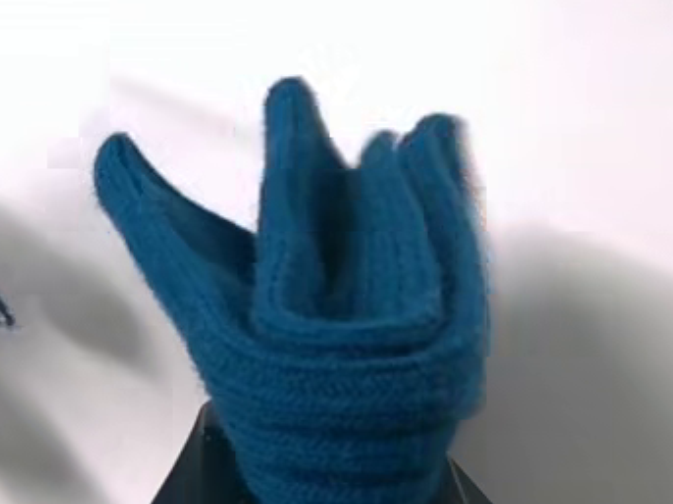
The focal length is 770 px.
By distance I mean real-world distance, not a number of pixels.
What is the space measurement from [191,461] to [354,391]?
0.02m

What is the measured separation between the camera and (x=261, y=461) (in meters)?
0.06

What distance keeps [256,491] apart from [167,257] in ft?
0.08

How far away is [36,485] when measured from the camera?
0.22 meters

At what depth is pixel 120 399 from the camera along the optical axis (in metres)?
0.23

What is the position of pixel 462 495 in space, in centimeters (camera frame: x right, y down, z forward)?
(1.2, 2.3, 7.2)

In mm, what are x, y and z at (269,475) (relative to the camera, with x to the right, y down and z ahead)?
(-5, 18, 61)

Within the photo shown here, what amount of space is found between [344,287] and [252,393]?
0.02 m

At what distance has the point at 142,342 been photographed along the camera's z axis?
0.759ft

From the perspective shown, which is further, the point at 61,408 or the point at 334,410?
the point at 61,408

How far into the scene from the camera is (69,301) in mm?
258

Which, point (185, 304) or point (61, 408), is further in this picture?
point (61, 408)

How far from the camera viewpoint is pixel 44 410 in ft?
0.78

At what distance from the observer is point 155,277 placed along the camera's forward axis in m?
0.07

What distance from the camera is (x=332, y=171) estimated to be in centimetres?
9.5

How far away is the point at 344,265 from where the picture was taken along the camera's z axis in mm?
80

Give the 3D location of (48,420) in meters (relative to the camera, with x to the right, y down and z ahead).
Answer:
(-0.092, 0.054, 0.234)

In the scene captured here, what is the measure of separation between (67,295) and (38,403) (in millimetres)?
40

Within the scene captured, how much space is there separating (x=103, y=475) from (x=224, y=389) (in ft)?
0.56
